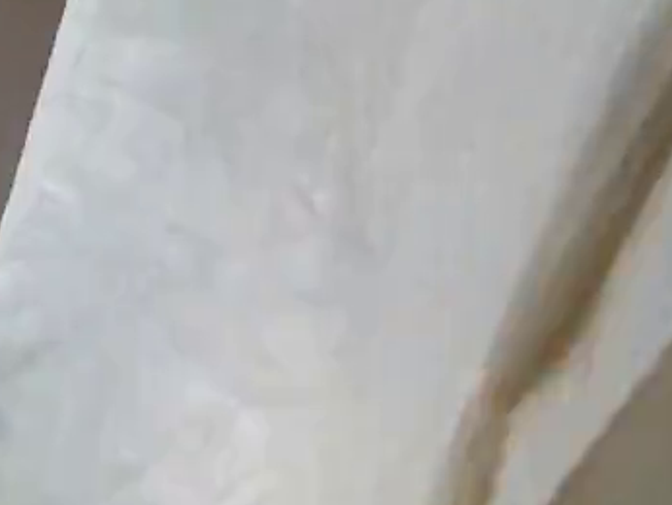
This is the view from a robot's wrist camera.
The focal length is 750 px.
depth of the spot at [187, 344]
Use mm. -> 298 mm.
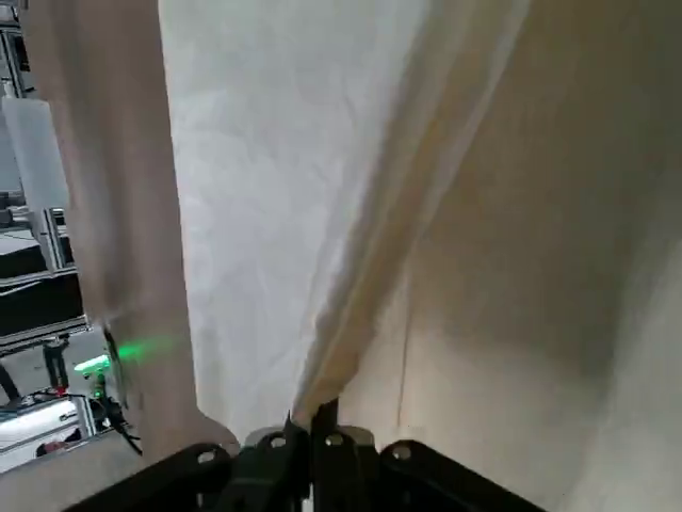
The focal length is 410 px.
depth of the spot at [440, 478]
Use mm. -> 91 mm.
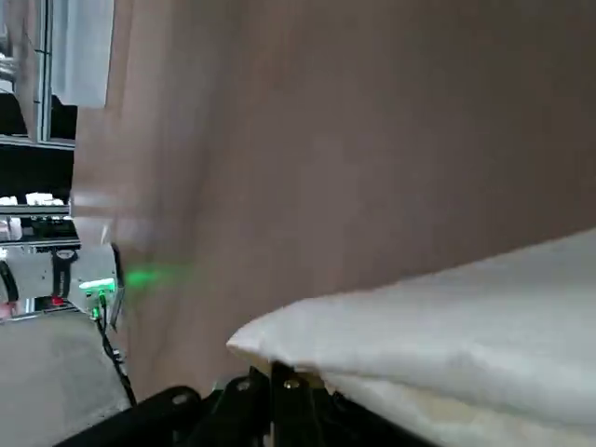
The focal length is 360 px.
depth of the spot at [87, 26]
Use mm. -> 876 mm.
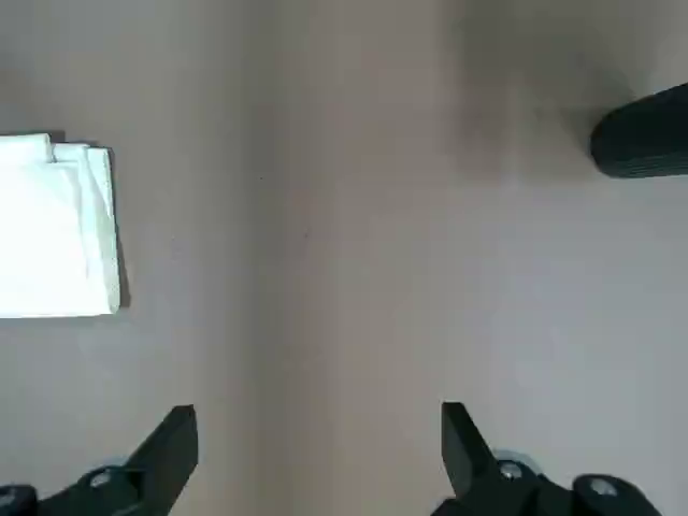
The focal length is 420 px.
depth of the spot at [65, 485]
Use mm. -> 649 mm.
